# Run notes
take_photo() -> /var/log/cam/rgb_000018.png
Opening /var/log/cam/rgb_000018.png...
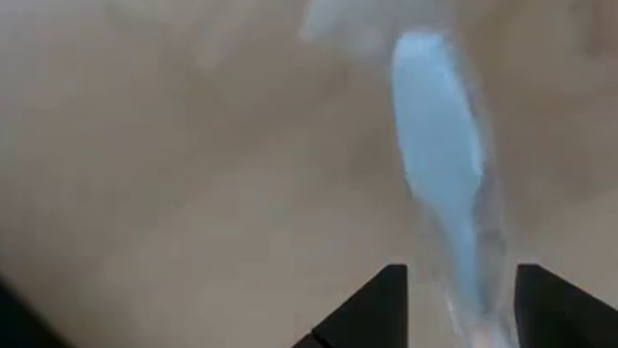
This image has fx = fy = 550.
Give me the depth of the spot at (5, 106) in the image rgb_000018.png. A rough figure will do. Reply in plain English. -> It's roughly 0.13 meters from the lens.
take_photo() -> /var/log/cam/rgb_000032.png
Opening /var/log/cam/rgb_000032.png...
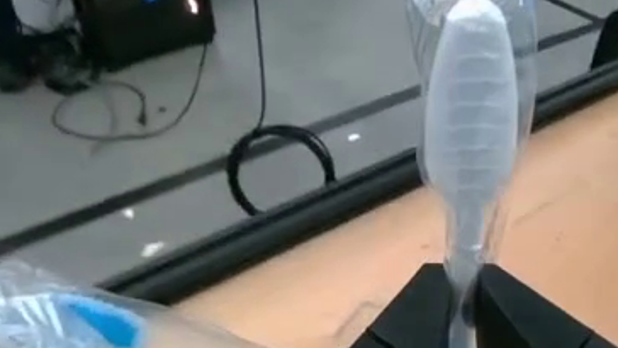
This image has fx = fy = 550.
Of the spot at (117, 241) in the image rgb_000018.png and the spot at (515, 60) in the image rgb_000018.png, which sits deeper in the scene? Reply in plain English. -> The spot at (117, 241) in the image rgb_000018.png, by depth.
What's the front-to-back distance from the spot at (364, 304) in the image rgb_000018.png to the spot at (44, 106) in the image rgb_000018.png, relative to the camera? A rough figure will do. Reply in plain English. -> The spot at (44, 106) in the image rgb_000018.png is farther by 0.04 meters.
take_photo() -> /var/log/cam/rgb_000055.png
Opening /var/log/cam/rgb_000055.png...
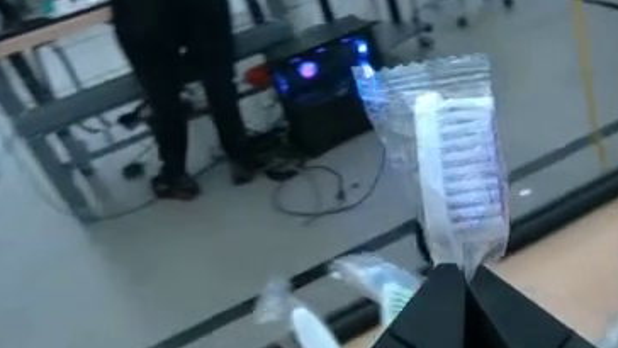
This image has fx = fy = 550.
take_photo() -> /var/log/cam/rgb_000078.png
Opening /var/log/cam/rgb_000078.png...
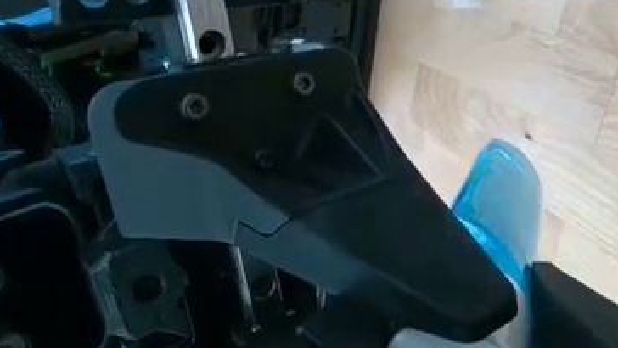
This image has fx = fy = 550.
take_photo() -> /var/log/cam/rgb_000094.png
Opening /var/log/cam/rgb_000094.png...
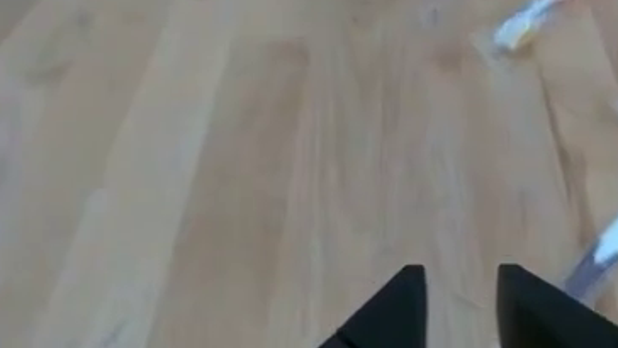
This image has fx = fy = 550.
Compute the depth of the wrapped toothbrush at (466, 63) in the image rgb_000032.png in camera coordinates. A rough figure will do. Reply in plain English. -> Around 0.09 meters.
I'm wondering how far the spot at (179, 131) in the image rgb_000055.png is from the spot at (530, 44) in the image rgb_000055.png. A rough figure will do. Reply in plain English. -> I'd say 1.86 meters.
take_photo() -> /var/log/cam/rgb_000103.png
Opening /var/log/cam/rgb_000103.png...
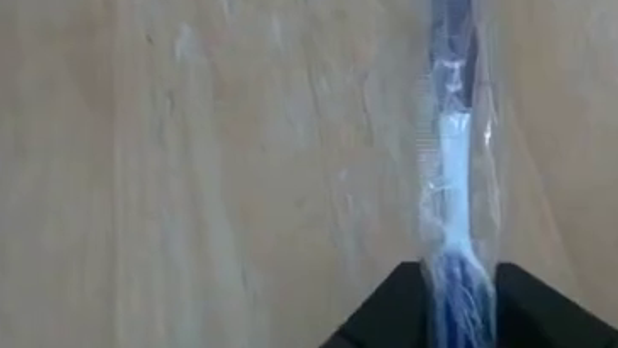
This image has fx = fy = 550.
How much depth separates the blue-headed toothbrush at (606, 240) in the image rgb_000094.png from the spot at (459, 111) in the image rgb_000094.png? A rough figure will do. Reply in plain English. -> The spot at (459, 111) in the image rgb_000094.png is farther by 0.07 meters.
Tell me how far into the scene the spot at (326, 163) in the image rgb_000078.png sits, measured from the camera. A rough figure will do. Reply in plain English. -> It's about 0.11 meters away.
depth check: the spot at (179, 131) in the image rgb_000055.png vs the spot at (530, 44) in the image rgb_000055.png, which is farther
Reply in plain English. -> I think the spot at (530, 44) in the image rgb_000055.png.
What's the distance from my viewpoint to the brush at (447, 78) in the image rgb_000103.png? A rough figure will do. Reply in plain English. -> The brush at (447, 78) in the image rgb_000103.png sits about 0.12 meters away.
